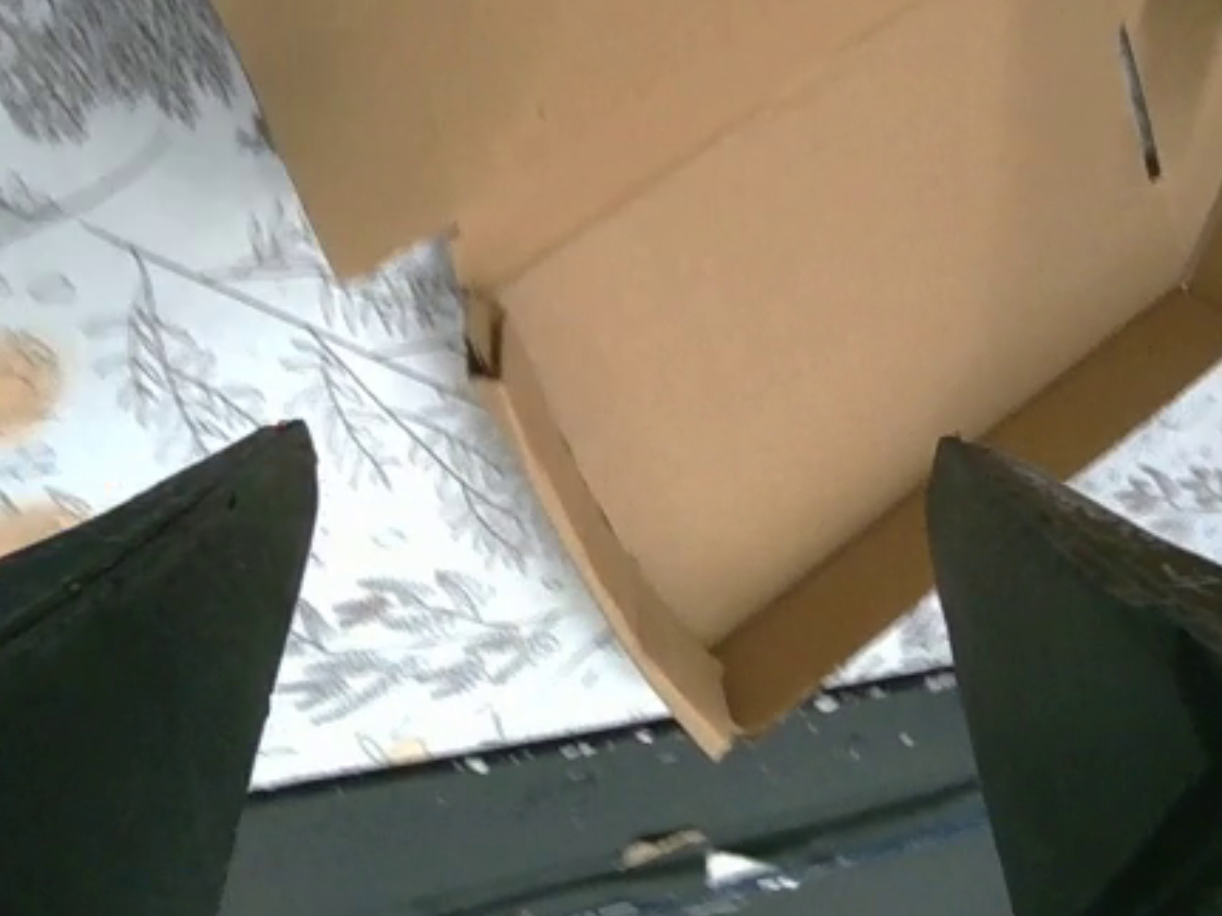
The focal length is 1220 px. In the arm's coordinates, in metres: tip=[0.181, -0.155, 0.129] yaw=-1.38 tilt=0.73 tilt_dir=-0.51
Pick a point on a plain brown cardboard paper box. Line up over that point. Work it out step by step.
Plain brown cardboard paper box: at (789, 75)
Where the gripper would land: (321, 233)
Gap right in the image: about 0.114 m
Gap up in the image: about 0.025 m
Image right, in the arm's axes = (cos(yaw), sin(yaw)) = (cos(-1.38), sin(-1.38)) = (0.190, -0.982)
Image up, in the arm's axes = (-sin(yaw), cos(yaw)) = (0.982, 0.190)
Move = gap right * image right + gap up * image up = 0.114 * (0.190, -0.982) + 0.025 * (0.982, 0.190) = (0.046, -0.107) m
Goal = tip + move = (0.181, -0.155) + (0.046, -0.107) = (0.227, -0.262) m
Distance to move = sqrt(0.046^2 + (-0.107)^2) = 0.116 m
Lined up before moving (within 0.02 m)? 0.116 >= 0.02, so no
